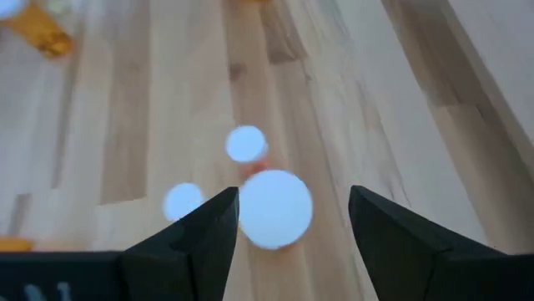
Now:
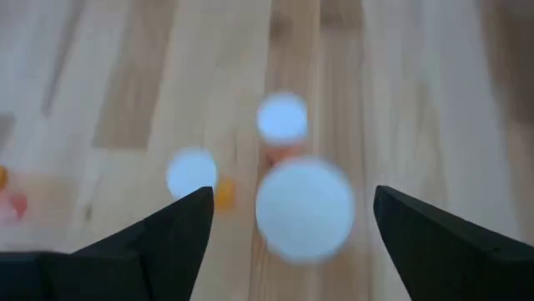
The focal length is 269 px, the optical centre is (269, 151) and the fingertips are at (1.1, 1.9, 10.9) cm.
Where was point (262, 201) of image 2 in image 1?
[240, 208]
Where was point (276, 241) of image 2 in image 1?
[256, 237]
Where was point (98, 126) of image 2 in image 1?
[102, 185]
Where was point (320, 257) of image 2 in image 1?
[292, 244]
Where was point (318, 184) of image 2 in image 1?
[281, 187]
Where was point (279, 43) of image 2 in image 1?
[237, 83]
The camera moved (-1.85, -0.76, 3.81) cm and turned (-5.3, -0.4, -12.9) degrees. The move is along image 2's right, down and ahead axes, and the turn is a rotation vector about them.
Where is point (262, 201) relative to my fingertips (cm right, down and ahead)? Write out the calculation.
Match in image 1: (240, 208)
Lens distortion: small
Without the rotation = (240, 208) rotated by (5.3, 0.4, 12.9) degrees = (233, 175)
Disparity in x = 233 - 262 = -29 px
Pixels from centre = 233 - 269 = -36 px
Depth = (focal length * move right - pixels from centre * move ahead) / disparity = (269 * (-1.85) - (-36) * 3.81) / (-29) = (-497.65 - (-137.16)) / (-29) = -360.49 / (-29) = 12.4 cm
Right of the camera = (x - centre x) * depth / focal length = (262 - 269) * 12.4 / 269 = -0.3 cm
Down from the camera = (y - centre y) * depth / focal length = (201 - 151) * 12.4 / 269 = 2.3 cm
Offset = (right, down, depth) - fingertips = (-0.3, 2.3, 12.4) - (1.1, 1.9, 10.9) = (-1.4, 0.4, 1.5) cm
Between the fingers? maybe
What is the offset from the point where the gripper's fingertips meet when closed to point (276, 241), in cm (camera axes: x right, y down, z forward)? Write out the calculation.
Match in image 1: (256, 237)
Lens distortion: small
Without the rotation = (256, 237) rotated by (5.3, 0.4, 12.9) degrees = (242, 206)
Disparity in y = 206 - 241 = -35 px
Pixels from centre = 206 - 151 = 55 px
Depth = (focal length * move down - pixels from centre * move ahead) / disparity = (269 * (-0.76) - 55 * 3.81) / (-35) = (-204.44 - 209.55) / (-35) = -413.99 / (-35) = 11.8 cm
Right of the camera = (x - centre x) * depth / focal length = (276 - 269) * 11.8 / 269 = 0.3 cm
Down from the camera = (y - centre y) * depth / focal length = (241 - 151) * 11.8 / 269 = 3.9 cm
Offset = (right, down, depth) - fingertips = (0.3, 3.9, 11.8) - (1.1, 1.9, 10.9) = (-0.8, 2.0, 0.9) cm
Between the fingers? no
